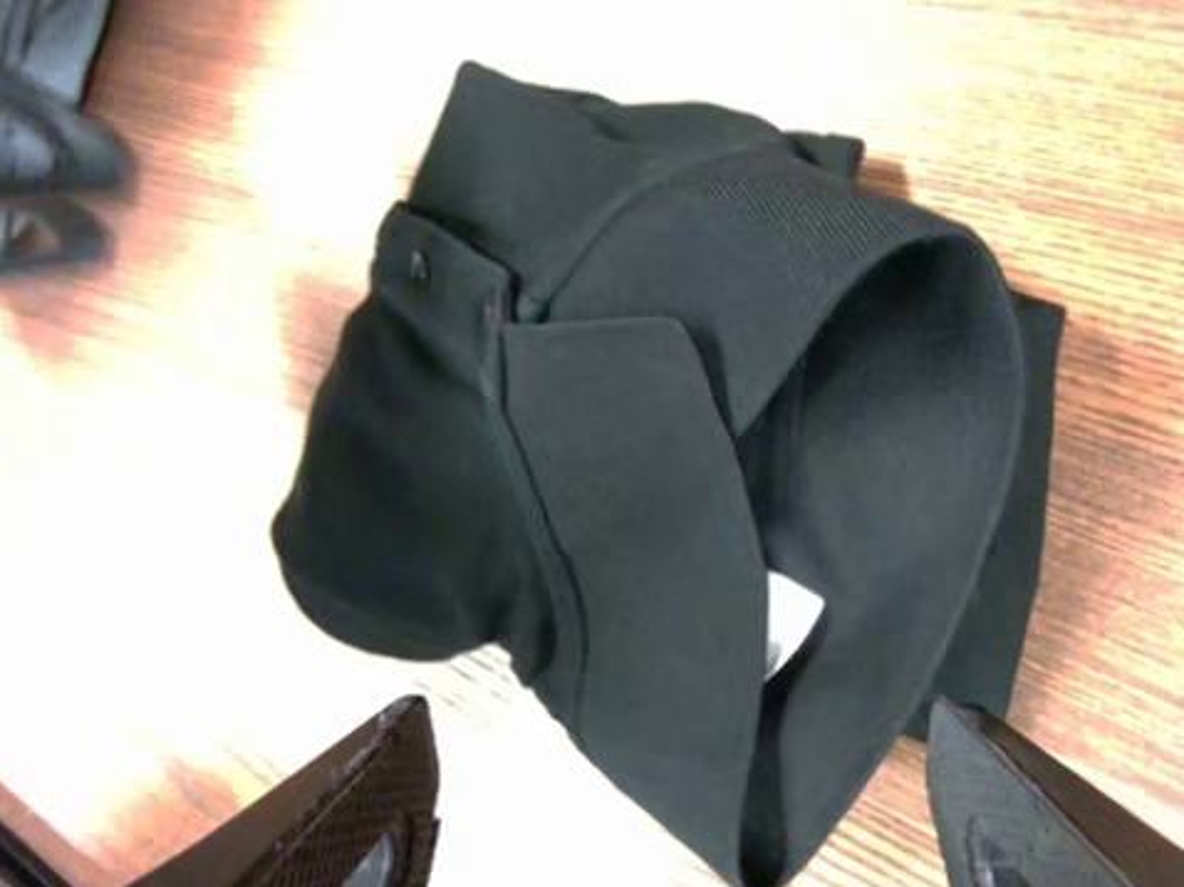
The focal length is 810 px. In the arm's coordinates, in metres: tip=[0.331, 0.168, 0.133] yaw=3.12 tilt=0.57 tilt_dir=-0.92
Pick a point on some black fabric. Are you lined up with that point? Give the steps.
Black fabric: at (672, 395)
Where the gripper would land: (877, 584)
Offset right in the image ~ -0.049 m
Offset up in the image ~ 0.048 m
Image right, in the arm's axes = (cos(yaw), sin(yaw)) = (cos(3.12), sin(3.12)) = (-1.000, 0.022)
Image up, in the arm's axes = (-sin(yaw), cos(yaw)) = (-0.022, -1.000)
Move = offset right * image right + offset up * image up = -0.049 * (-1.000, 0.022) + 0.048 * (-0.022, -1.000) = (0.048, -0.049) m
Target = tip + move = (0.331, 0.168) + (0.048, -0.049) = (0.379, 0.119) m
Length of the move = sqrt(0.048**2 + (-0.049)**2) = 0.069 m
Lined up (within 0.02 m)? 0.069 >= 0.02, so no
